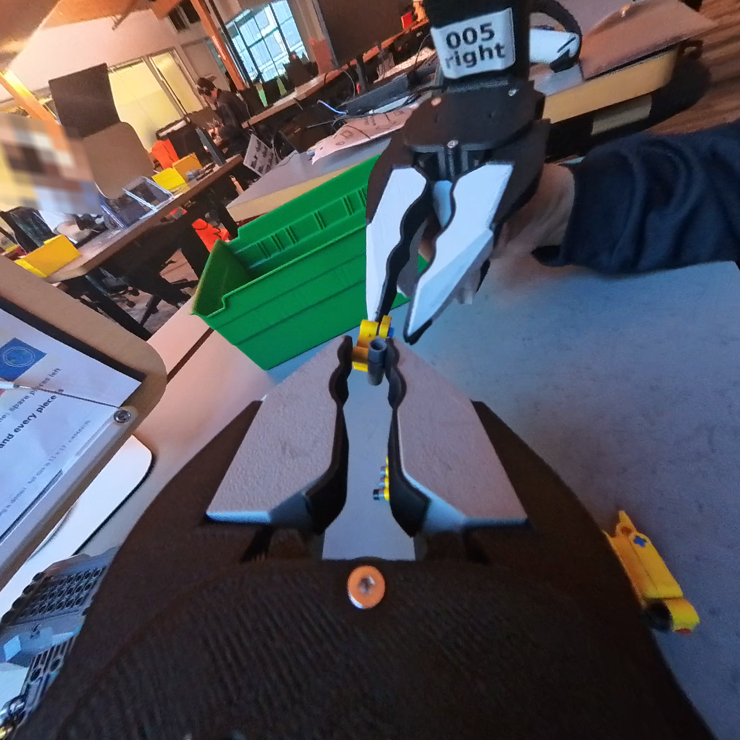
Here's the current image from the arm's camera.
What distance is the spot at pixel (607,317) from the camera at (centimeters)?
24.2
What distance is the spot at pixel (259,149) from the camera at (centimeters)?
289.0
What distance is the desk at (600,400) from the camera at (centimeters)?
20.2
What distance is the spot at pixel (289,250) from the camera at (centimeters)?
46.3
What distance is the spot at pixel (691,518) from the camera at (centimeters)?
15.0
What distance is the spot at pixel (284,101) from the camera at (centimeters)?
263.4
